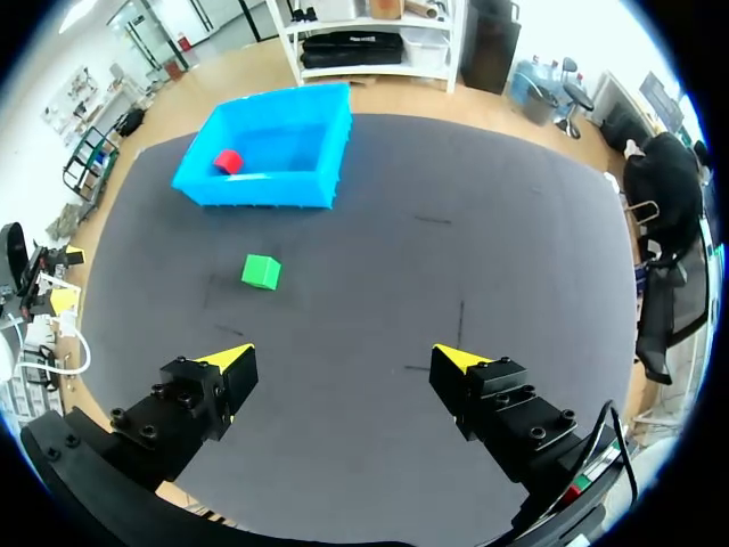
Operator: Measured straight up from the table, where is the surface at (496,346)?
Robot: ~0.0 cm.
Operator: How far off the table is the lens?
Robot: ~24.6 cm.
